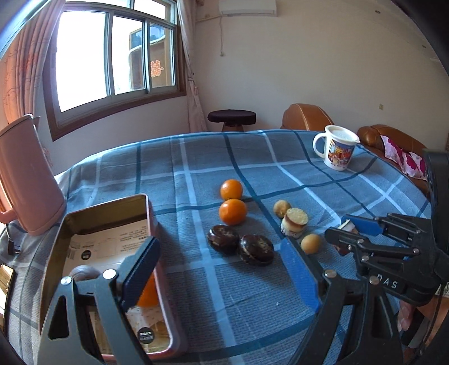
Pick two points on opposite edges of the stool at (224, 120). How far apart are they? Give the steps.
Real size: about 57.5 cm
Edges: (208, 120), (256, 120)
Size in the image = 256 - 208 = 48 px
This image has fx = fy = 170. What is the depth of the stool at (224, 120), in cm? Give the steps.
Distance = focal length * real size / size in the image = 170 * 57.5 / 48 = 203.6 cm
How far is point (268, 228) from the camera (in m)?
0.231
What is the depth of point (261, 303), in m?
0.143
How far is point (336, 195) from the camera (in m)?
0.286
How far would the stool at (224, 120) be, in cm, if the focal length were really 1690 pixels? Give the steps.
Distance = focal length * real size / size in the image = 1690 * 57.5 / 48 = 2024.5 cm
